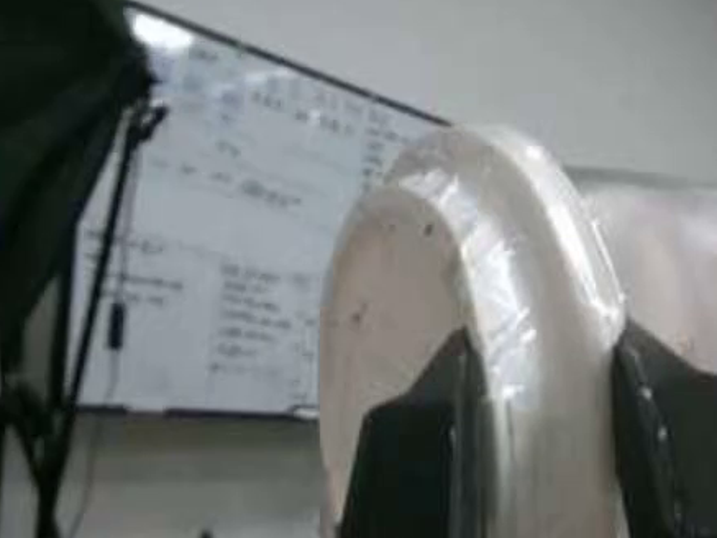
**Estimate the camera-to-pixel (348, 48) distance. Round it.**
Its depth is about 2.6 m.

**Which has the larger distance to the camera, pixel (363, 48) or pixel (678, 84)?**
Pixel (678, 84) is the farther one.

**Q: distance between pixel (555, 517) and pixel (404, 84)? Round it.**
It's about 2.6 m.

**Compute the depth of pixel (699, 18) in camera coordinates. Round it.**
Approximately 3.4 m.

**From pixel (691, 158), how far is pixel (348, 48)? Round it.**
Around 1.7 m.

